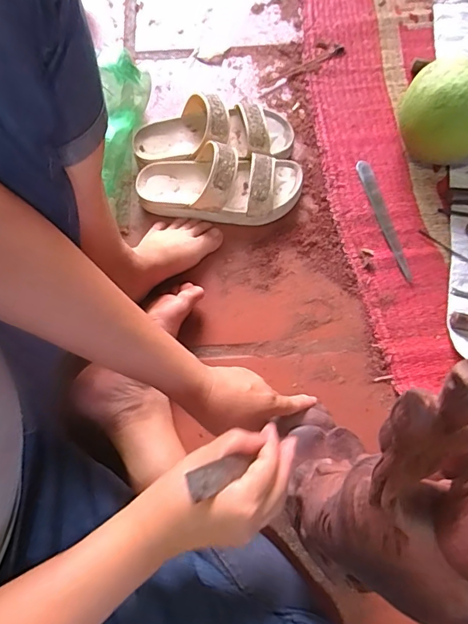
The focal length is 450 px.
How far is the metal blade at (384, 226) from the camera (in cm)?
63.7
